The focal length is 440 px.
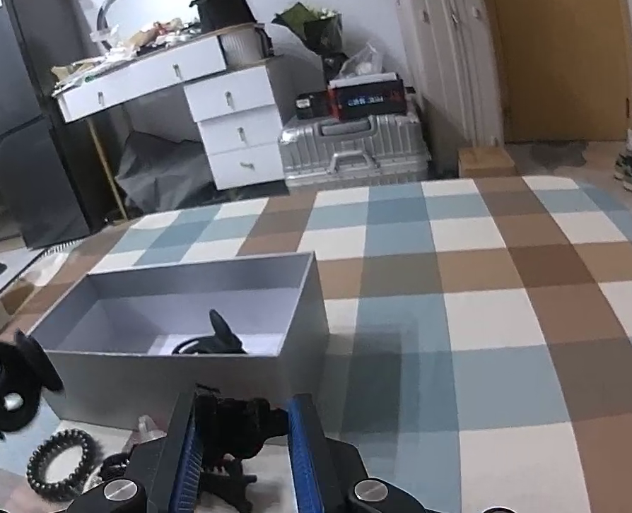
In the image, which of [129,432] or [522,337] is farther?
[522,337]

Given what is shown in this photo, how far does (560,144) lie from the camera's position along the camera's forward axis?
185.1cm

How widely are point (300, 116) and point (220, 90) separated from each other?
1.111 ft

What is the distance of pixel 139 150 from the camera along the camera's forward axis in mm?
1926

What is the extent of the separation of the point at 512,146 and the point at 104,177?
198.6 cm

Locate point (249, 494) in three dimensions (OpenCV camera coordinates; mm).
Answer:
(-30, 117, 190)

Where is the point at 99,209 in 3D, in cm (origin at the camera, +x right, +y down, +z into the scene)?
(-104.5, -24.7, 193.1)

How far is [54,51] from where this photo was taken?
1656mm

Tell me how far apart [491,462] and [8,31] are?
216.6cm

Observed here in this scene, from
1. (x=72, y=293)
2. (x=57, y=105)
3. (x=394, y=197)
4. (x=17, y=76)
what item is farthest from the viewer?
(x=57, y=105)

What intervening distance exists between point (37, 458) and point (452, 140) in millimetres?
1533

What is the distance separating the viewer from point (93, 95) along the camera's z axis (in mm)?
1577

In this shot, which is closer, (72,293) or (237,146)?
(72,293)

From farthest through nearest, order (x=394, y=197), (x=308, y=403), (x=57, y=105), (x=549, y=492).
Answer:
(x=57, y=105), (x=394, y=197), (x=549, y=492), (x=308, y=403)

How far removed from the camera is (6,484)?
0.647ft

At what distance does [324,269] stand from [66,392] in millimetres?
227

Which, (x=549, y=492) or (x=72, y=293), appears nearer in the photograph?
(x=549, y=492)

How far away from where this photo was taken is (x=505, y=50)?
5.624ft

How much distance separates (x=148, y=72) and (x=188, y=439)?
5.636 feet

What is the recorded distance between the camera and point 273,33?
5.811 ft

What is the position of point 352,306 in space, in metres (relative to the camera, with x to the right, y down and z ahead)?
(0.027, 0.036, 0.319)

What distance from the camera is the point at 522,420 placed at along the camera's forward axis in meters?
0.201

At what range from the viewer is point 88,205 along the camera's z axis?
6.115 feet
